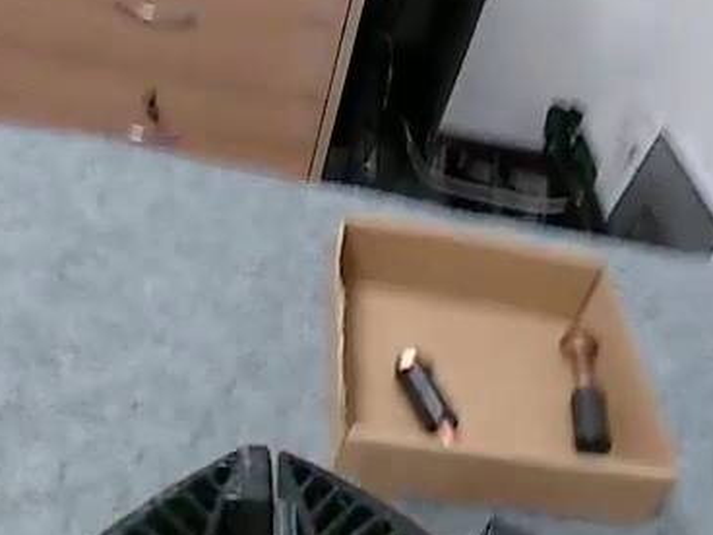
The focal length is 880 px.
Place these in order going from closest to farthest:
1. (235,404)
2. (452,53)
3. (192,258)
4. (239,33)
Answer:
(235,404) → (192,258) → (239,33) → (452,53)

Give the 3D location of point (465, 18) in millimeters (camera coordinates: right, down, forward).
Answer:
(194, -443, 1617)

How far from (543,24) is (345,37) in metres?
0.468

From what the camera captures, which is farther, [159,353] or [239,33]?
[239,33]

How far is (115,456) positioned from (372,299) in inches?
6.56

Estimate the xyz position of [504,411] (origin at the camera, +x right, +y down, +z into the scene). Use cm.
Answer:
(7.2, 7.1, 43.1)

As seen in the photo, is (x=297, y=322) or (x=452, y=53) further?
(x=452, y=53)

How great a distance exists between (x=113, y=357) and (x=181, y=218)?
0.115 meters

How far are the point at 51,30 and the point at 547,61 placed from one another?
87.4 centimetres

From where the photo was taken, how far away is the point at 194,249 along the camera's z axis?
49.0cm

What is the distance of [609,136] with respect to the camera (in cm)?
159.0

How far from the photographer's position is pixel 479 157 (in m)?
1.718

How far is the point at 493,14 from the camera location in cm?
163.5

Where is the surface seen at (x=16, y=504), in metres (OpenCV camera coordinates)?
(-0.141, 0.098, 0.353)

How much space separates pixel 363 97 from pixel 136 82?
512 millimetres

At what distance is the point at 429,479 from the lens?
1.217ft

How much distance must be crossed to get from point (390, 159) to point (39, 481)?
1.361m

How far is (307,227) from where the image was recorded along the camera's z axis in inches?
20.31

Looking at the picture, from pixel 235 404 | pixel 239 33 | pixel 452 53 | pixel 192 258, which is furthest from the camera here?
pixel 452 53

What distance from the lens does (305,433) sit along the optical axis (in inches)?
15.86

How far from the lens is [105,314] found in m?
0.442

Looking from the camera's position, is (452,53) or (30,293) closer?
(30,293)

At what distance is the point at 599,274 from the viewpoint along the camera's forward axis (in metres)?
0.478
